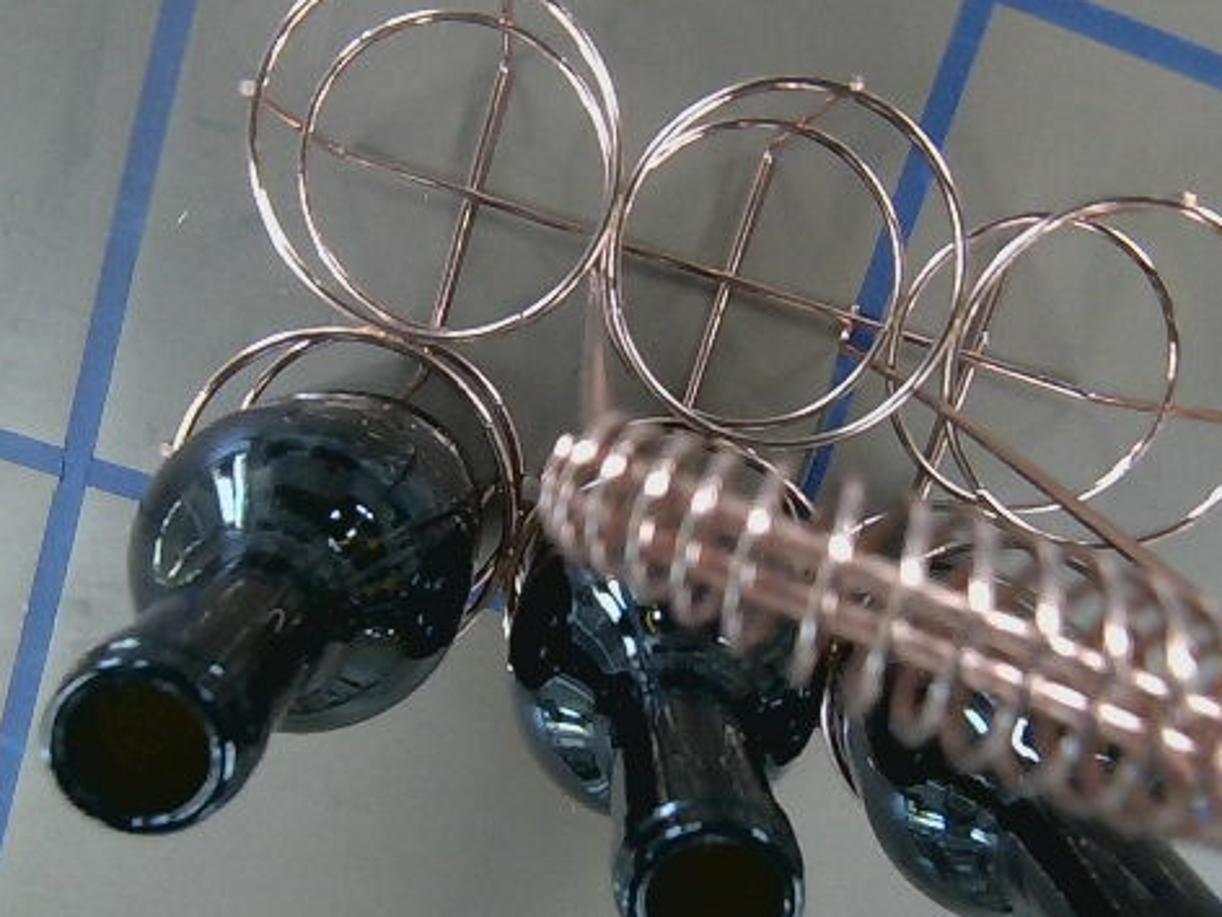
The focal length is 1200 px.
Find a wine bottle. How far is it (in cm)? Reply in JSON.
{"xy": [304, 532], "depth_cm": 22.4}
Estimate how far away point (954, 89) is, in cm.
38.0
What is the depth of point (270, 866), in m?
0.439
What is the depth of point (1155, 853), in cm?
21.7
